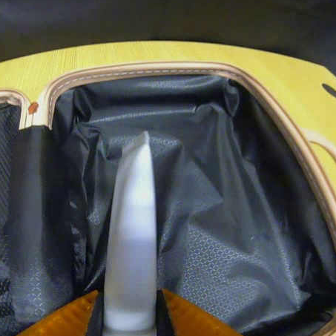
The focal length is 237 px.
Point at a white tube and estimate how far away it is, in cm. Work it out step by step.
Position in the image: (132, 237)
Endpoints: (107, 250), (157, 252)
Size in pixels = sqrt((157 - 107)^2 + (252 - 250)^2) = 50 px
True size: about 3.0 cm
Distance from the camera = focal length * true size / size in pixels = 237 * 3.0 / 50 = 14.2 cm
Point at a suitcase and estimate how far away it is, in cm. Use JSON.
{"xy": [328, 223], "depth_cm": 14.0}
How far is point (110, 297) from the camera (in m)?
0.122
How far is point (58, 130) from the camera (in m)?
0.202
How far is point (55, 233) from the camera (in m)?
0.150
